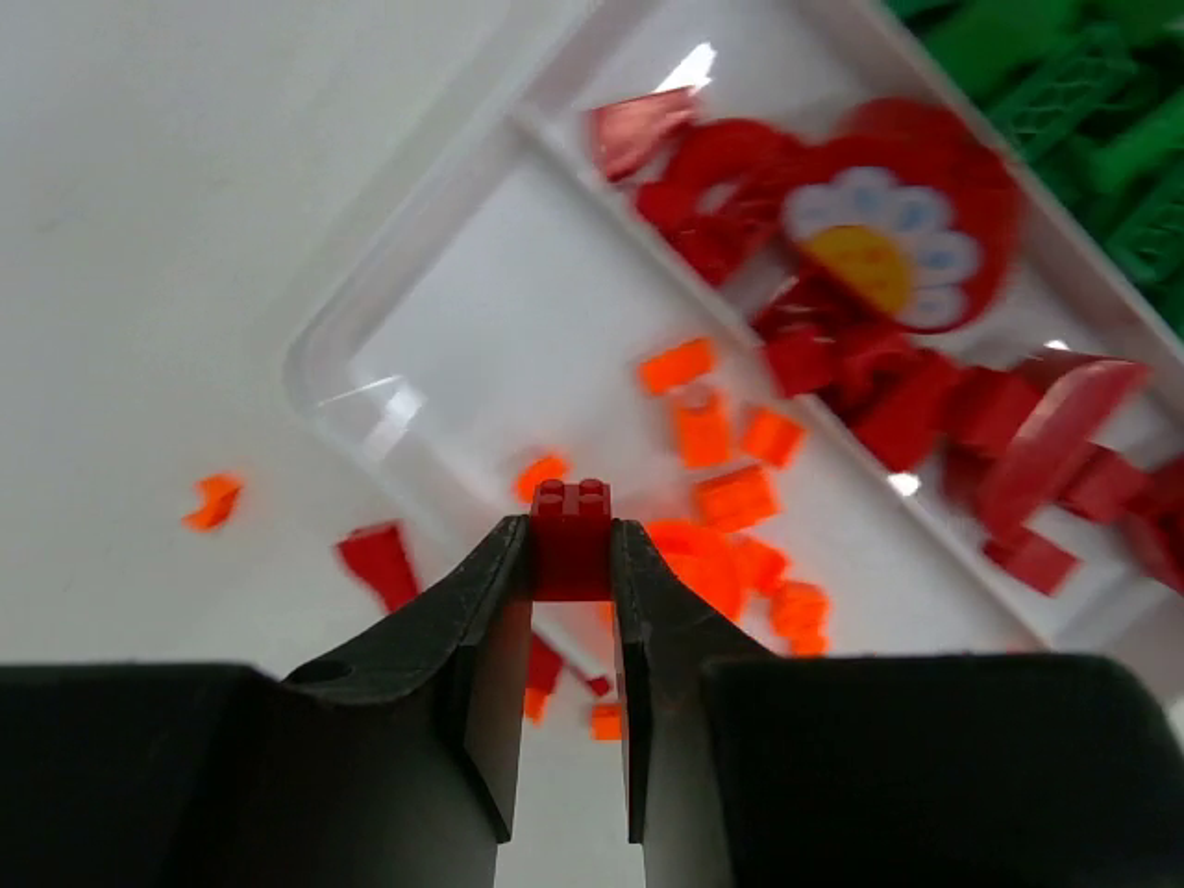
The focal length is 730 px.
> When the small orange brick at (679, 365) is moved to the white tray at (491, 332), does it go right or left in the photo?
left
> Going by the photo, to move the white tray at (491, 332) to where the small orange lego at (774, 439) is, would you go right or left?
right
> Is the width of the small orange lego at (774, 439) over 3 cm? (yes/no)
no
